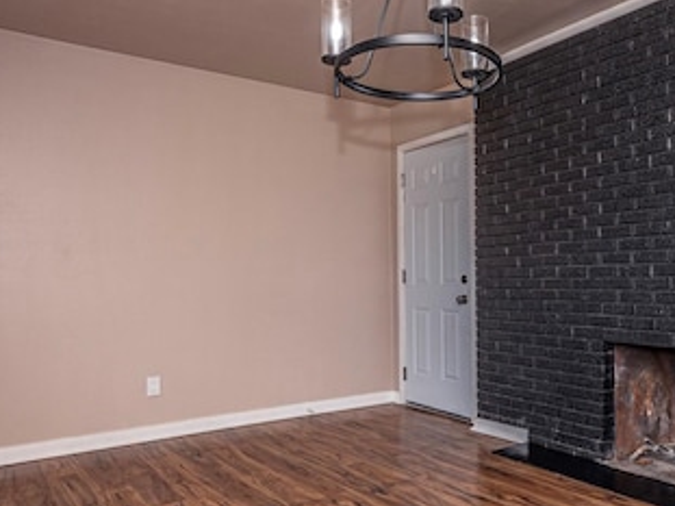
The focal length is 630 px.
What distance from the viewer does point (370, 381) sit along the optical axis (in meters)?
5.16

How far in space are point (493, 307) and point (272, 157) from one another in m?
2.02

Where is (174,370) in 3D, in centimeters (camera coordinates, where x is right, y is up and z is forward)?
(-106, -80, 449)

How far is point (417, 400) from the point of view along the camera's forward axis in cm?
499

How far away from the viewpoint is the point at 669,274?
288cm

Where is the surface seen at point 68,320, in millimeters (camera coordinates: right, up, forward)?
(-1608, -424, 4204)

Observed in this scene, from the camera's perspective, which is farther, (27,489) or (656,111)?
(27,489)

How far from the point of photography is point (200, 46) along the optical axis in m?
4.18

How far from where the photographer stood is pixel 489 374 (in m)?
4.04

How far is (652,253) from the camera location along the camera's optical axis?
2.97 meters

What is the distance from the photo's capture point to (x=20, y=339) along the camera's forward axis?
406 centimetres

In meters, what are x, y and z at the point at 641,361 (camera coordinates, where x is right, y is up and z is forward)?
(1.70, -0.61, 3.26)

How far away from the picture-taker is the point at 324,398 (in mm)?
4962

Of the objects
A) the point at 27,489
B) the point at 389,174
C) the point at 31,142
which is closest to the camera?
the point at 27,489

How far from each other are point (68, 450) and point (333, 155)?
2.74 meters

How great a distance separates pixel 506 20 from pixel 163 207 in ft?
8.33

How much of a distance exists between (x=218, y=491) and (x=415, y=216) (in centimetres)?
266

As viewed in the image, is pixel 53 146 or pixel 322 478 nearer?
pixel 322 478

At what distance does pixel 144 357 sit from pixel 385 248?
80.0 inches

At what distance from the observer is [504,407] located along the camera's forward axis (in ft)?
12.8

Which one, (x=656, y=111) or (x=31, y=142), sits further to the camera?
(x=31, y=142)

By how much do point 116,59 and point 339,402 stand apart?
2875 mm

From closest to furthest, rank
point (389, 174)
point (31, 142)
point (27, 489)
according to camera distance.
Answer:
point (27, 489), point (31, 142), point (389, 174)
